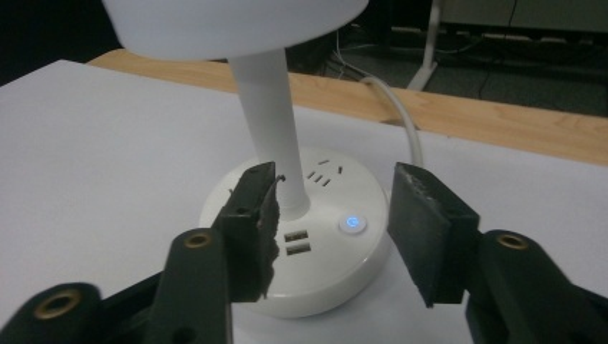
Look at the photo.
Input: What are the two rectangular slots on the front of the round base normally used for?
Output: They are USB ports, normally used for charging devices such as phones.
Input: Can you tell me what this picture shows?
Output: Two dark gripper fingers reach toward a white lamp with a round base, sockets and a lit blue button, standing on a white surface with a wooden edge behind it.
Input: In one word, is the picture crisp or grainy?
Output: Grainy
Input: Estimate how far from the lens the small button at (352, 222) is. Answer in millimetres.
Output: 177
